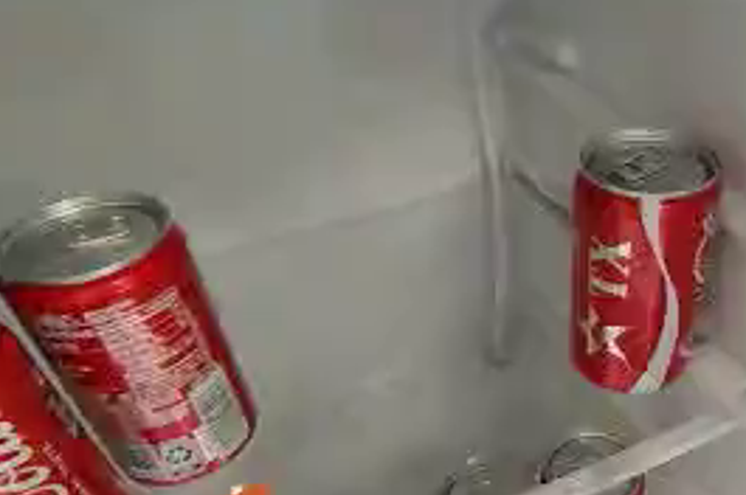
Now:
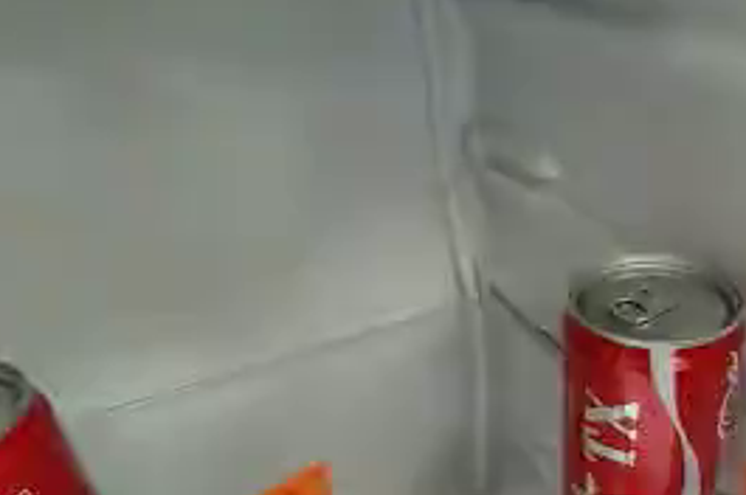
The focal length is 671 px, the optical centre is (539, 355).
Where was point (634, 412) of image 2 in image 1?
[627, 251]
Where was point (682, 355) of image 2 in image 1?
[666, 204]
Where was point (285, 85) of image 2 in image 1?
out of view
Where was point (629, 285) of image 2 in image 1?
[629, 152]
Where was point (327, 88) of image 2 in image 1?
out of view
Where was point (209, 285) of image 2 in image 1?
[266, 156]
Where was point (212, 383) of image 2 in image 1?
[269, 245]
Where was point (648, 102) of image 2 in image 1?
out of view
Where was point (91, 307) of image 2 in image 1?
[168, 172]
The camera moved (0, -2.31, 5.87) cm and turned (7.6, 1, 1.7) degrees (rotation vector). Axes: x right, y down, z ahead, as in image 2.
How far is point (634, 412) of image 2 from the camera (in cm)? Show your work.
Match in image 1: (627, 251)
Lens distortion: small
Without the rotation = (627, 251) rotated by (-7.6, -1, -1.7) degrees = (612, 339)
Parallax in y = 339 − 412 = -73 px
Pixels from centre = 339 − 355 = -16 px
Depth = (focal length × move down − pixels from centre × move ahead) / parallax = (671 × (-2.31) − (-16) × 5.87) / (-73) = (-1550.01 − (-93.92)) / (-73) = -1456.09 / (-73) = 19.9 cm
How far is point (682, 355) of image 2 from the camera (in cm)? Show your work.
Match in image 1: (666, 204)
Lens distortion: small
Without the rotation = (666, 204) rotated by (-7.6, -1, -1.7) degrees = (648, 292)
Parallax in y = 292 − 355 = -63 px
Pixels from centre = 292 − 355 = -63 px
Depth = (focal length × move down − pixels from centre × move ahead) / parallax = (671 × (-2.31) − (-63) × 5.87) / (-63) = (-1550.01 − (-369.81)) / (-63) = -1180.2 / (-63) = 18.7 cm
